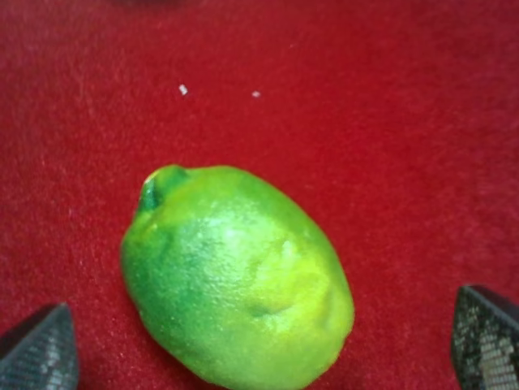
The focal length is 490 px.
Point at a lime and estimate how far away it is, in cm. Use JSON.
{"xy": [236, 277], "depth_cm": 13.3}
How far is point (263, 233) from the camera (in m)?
0.14
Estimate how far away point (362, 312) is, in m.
0.20
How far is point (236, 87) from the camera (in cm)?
18.9
